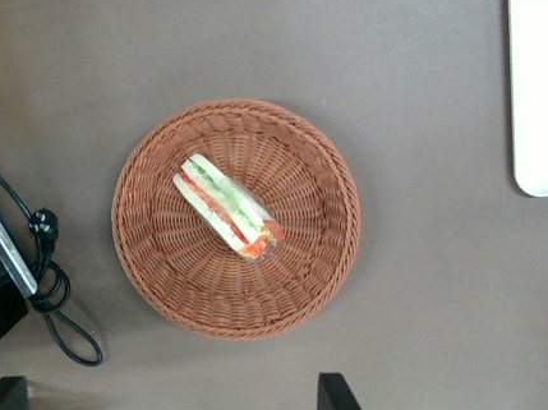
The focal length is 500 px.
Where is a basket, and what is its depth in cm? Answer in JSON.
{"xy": [336, 176], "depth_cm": 56.7}
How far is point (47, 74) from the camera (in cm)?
60.7
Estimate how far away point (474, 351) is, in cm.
67.0
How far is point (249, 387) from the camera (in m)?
0.703
